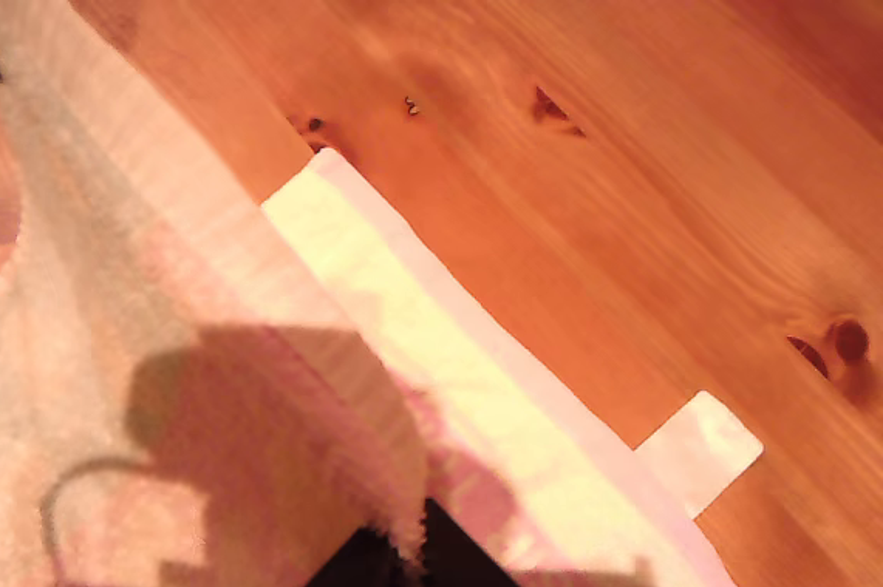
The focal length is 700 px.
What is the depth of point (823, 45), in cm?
29.7
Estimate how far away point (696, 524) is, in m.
0.237
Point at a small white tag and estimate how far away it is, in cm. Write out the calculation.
Location: (698, 448)
Edge pixels: (665, 484), (734, 418)
Apparent size = sqrt((734 - 665)^2 + (484 - 418)^2) = 95 px
Actual size: about 3.5 cm
Distance = focal length * actual size / apparent size = 700 * 3.5 / 95 = 25.8 cm
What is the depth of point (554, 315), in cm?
25.9
